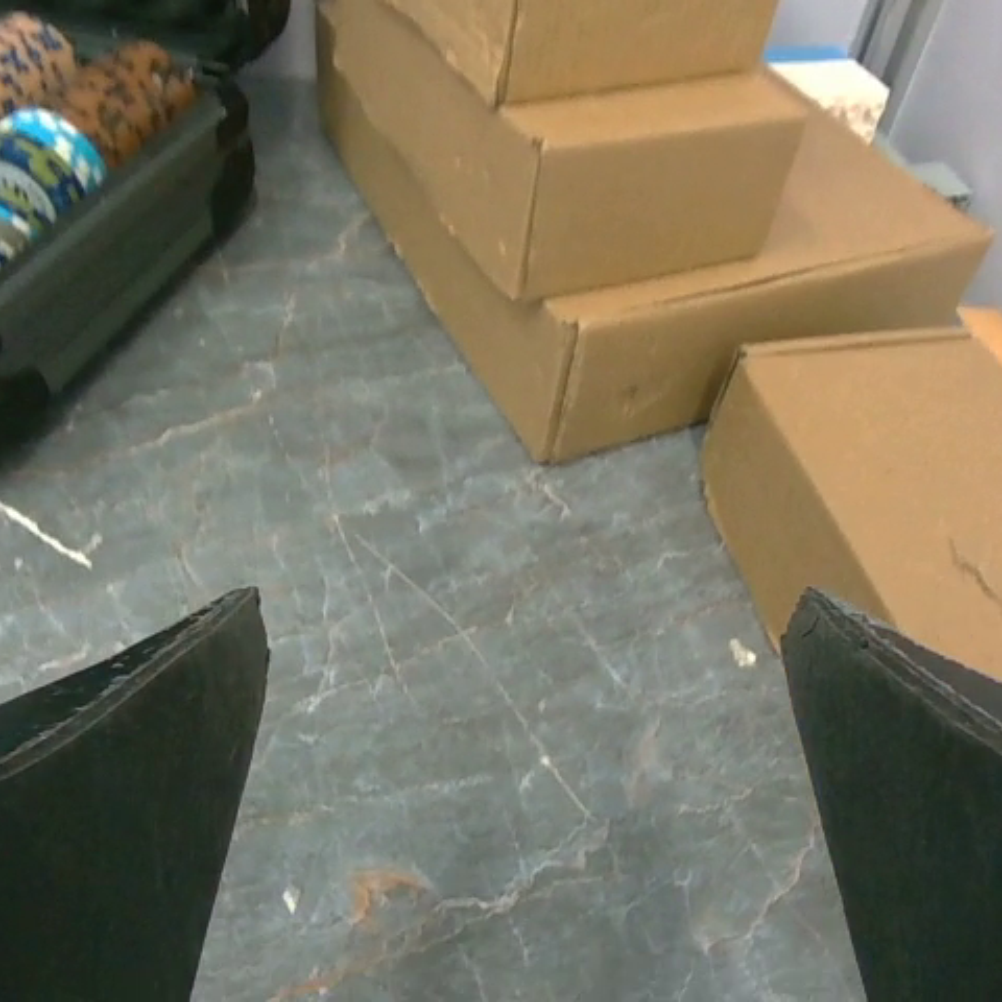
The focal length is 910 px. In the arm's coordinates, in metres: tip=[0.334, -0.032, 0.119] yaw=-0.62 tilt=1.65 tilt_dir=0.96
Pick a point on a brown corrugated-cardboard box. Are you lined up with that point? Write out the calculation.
Brown corrugated-cardboard box: pixel (602, 188)
Where the gripper would land if it went straight down: (483, 860)
Gap right in the image: about 0.022 m
Gap up in the image: about 0.152 m
Image right, in the arm's axes = (cos(yaw), sin(yaw)) = (cos(-0.62), sin(-0.62)) = (0.814, -0.581)
Image up, in the arm's axes = (-sin(yaw), cos(yaw)) = (0.581, 0.814)
Move = gap right * image right + gap up * image up = 0.022 * (0.814, -0.581) + 0.152 * (0.581, 0.814) = (0.106, 0.111) m
Goal = tip + move = (0.334, -0.032) + (0.106, 0.111) = (0.440, 0.079) m
Length of the move = sqrt(0.106^2 + 0.111^2) = 0.153 m
Lined up (within 0.02 m)? 0.153 >= 0.02, so no
